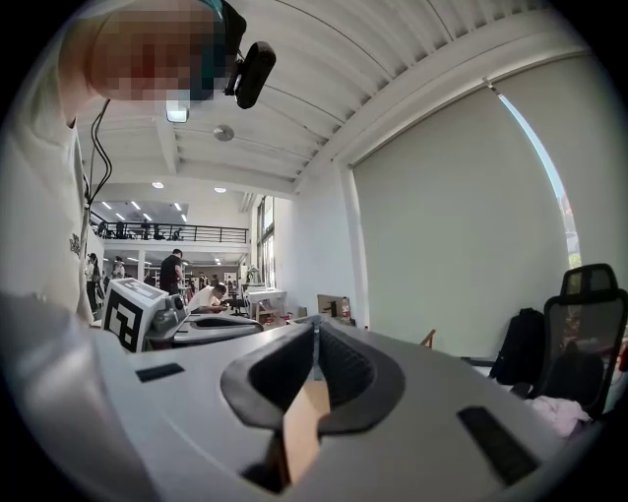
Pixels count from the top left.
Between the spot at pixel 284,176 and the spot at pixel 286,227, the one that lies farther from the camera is the spot at pixel 286,227.
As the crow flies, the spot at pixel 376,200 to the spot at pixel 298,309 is 7 ft.
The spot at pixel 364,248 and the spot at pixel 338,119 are 5 ft apart.
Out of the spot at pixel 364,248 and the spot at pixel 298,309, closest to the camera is the spot at pixel 364,248.
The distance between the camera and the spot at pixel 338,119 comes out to 5 ft.
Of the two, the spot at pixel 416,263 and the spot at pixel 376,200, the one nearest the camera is the spot at pixel 416,263.
